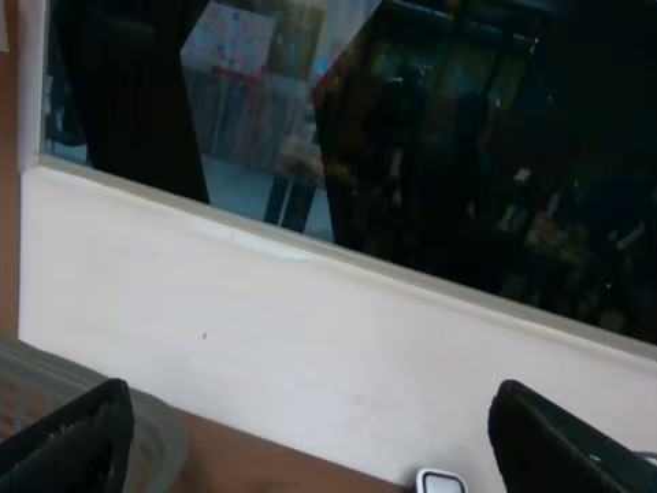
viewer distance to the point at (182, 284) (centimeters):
71.2
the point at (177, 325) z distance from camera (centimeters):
73.9
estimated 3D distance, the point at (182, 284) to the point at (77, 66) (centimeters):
36.9
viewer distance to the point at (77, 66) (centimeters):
65.3
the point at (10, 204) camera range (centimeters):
66.8
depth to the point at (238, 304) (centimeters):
71.2
